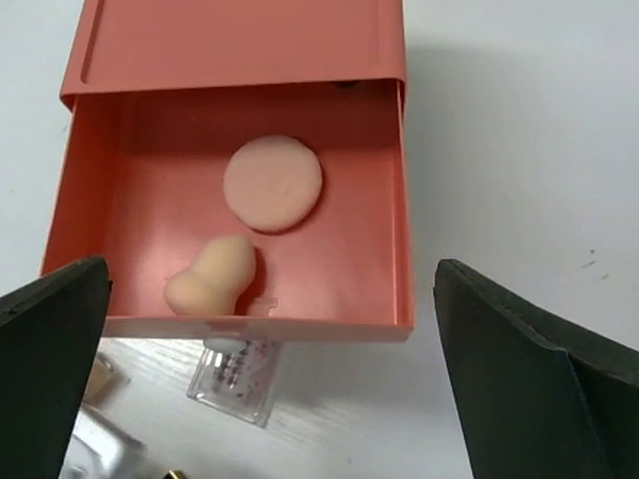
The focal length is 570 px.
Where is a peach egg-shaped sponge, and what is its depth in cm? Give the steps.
Pixel: (273, 177)
Opposite edges: (237, 217), (306, 148)
Size in the image = √((306 − 237)² + (217 − 148)²) = 98 px
True size ≈ 5.7 cm
Distance = focal length × true size / size in the image = 570 × 5.7 / 98 = 33.2 cm
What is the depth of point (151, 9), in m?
0.324
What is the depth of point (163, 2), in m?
0.325
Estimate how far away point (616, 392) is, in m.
0.066
